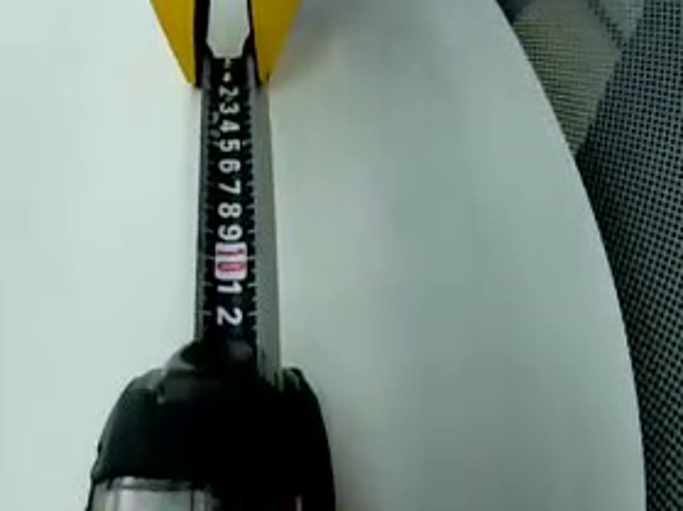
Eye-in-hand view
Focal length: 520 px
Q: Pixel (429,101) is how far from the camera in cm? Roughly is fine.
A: 25 centimeters or so.
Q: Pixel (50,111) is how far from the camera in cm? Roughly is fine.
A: 22 centimeters or so.
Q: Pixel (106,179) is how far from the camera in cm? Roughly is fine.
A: 20 centimeters or so.
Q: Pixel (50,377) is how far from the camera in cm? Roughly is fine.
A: 16 centimeters or so.
